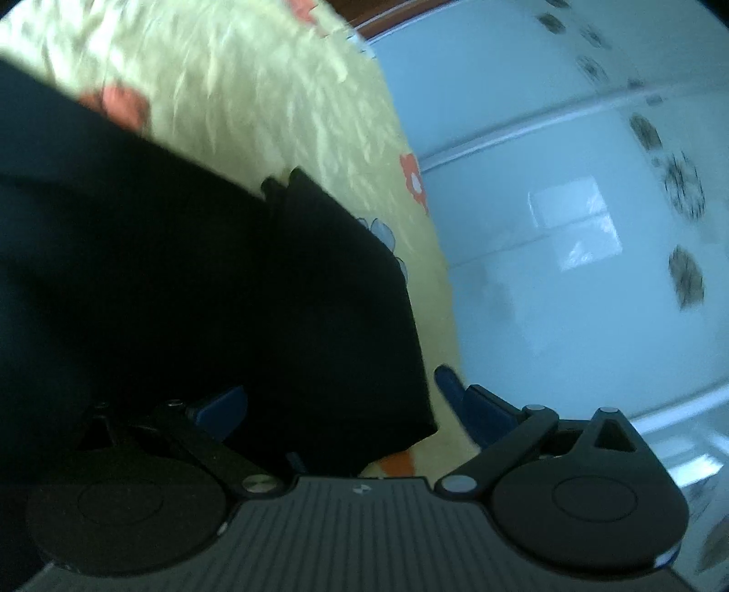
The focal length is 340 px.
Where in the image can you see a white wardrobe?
(569,227)

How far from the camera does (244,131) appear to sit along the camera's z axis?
18.8 cm

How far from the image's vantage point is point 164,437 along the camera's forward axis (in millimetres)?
75

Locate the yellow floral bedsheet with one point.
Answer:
(256, 90)

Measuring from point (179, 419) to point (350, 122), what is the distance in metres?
0.34

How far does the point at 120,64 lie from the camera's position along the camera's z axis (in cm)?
11.0

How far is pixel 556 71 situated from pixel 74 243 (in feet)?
3.56

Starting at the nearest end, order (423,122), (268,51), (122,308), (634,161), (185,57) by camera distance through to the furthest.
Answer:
(122,308)
(185,57)
(268,51)
(634,161)
(423,122)

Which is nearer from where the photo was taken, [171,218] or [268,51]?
[171,218]

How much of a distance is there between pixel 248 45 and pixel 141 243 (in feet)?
0.70

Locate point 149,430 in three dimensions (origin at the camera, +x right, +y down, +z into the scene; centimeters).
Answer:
(-5.9, 3.4, 7.6)

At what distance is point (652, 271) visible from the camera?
54.3 centimetres

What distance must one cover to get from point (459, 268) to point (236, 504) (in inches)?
30.31

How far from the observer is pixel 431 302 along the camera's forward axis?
39.6cm

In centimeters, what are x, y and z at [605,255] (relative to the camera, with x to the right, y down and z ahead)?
(53.7, -11.1, 60.0)

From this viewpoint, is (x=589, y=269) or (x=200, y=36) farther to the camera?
(x=589, y=269)

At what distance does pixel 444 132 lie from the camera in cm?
83.4

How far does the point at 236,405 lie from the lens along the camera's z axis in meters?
0.12

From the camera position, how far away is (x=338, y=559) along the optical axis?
0.04m
